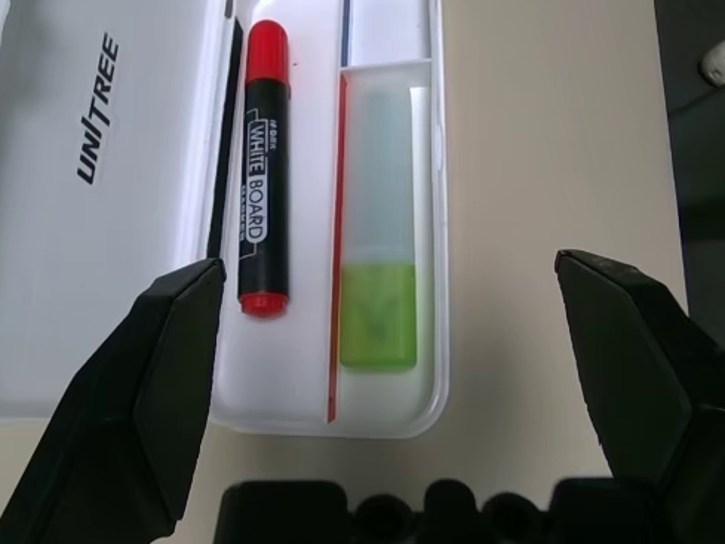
(1) I'd like the distance from the camera to pixel (67,346).
Options: 6.6 inches | 3.1 inches
Solution: 6.6 inches
(2) Which is further into the scene, pixel (395,272) or pixel (673,469)?
Options: pixel (395,272) | pixel (673,469)
Solution: pixel (395,272)
(3) I'd like the distance from the camera to pixel (163,45).
Options: 4.7 inches | 8.4 inches
Solution: 8.4 inches
(4) Say the depth of pixel (644,294).
Options: 2.6 inches | 3.8 inches
Solution: 3.8 inches
(5) Depth ordering question: pixel (52,263) in front of pixel (199,230) relative to the camera?
Options: No | Yes
Solution: Yes
